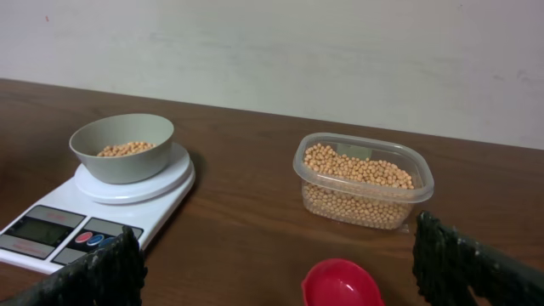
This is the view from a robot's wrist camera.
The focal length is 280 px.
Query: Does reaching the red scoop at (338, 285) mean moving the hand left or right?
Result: Right
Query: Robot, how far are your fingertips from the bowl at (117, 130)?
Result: 36.7 cm
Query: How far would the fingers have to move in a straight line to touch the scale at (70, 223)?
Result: 29.9 cm
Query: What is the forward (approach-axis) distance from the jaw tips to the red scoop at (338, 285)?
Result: 10.9 cm
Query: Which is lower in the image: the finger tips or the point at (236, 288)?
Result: The point at (236, 288)
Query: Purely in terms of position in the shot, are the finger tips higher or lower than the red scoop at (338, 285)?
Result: Higher
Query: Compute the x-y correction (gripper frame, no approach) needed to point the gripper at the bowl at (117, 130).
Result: Left: 21.5 cm and down: 6.2 cm
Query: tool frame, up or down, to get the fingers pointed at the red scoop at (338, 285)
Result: Down
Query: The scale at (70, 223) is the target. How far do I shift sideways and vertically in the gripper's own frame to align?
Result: Left: 21.7 cm and down: 12.3 cm
